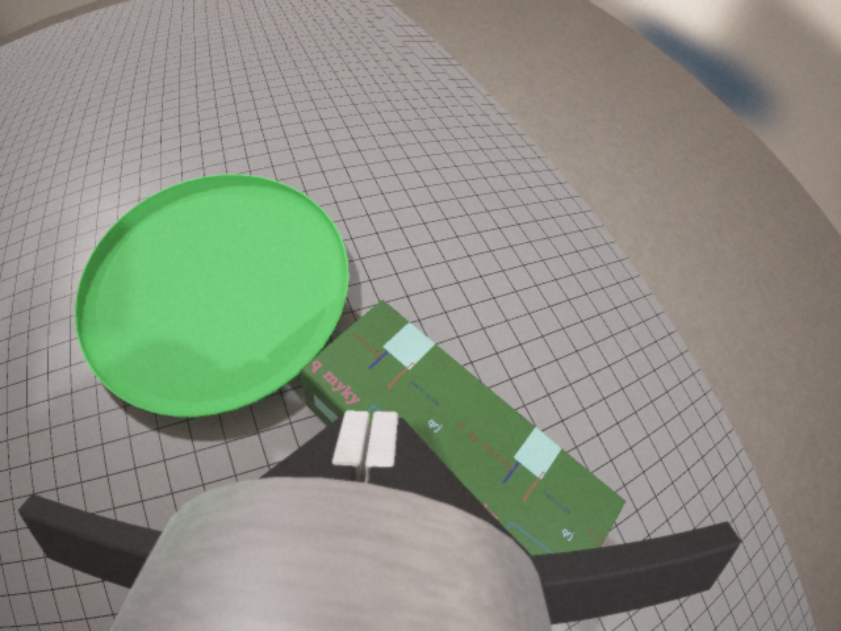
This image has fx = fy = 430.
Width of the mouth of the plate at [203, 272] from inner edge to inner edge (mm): 135
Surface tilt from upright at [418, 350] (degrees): 90
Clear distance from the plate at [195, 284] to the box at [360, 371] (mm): 9
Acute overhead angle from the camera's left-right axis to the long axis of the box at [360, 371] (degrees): 40
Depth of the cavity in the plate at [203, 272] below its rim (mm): 8
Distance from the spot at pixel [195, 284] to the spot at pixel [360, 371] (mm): 102
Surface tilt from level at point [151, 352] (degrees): 0
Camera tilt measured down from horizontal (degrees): 57
